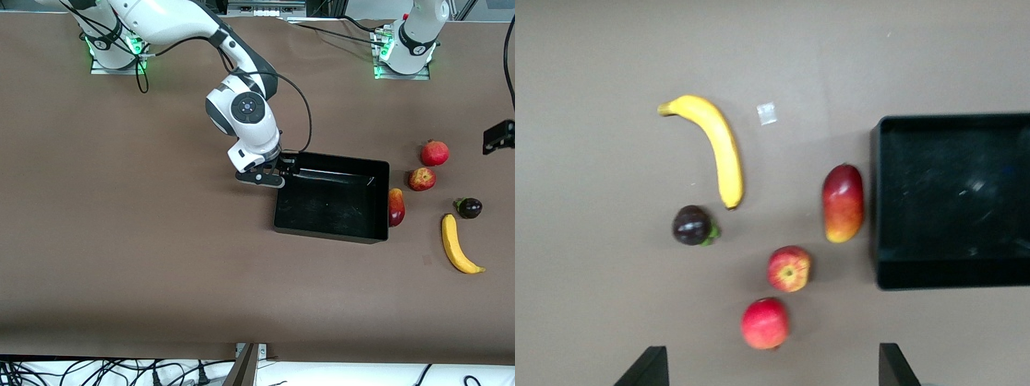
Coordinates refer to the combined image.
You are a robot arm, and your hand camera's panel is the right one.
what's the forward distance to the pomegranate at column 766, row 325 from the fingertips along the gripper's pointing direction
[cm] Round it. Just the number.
38

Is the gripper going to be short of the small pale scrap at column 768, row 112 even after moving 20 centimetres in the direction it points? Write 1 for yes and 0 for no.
1

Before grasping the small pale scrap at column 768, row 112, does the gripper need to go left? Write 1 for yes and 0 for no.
1

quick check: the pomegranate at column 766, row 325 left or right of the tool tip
left

